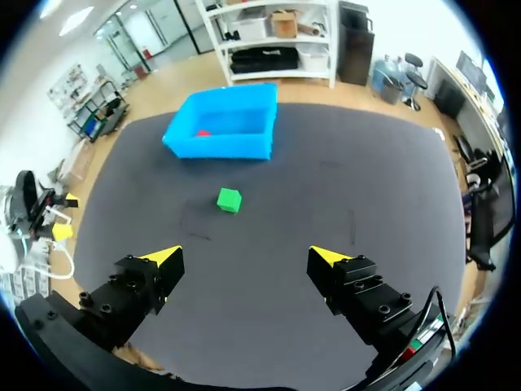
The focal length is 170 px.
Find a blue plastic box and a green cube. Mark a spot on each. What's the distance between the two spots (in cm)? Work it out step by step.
Blue plastic box: at (238, 114), depth ≈ 40.7 cm
Green cube: at (229, 201), depth ≈ 28.1 cm
Gap in the image plane ≈ 21.0 cm
Depth gap = 40.7 - 28.1 = 12.6 cm
Total distance = √(gap in the image plane² + depth gap²) = √(21.0² + 12.6²) = 24.5 cm
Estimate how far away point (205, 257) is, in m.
0.275
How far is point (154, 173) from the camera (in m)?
0.384
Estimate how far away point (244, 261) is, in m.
0.259
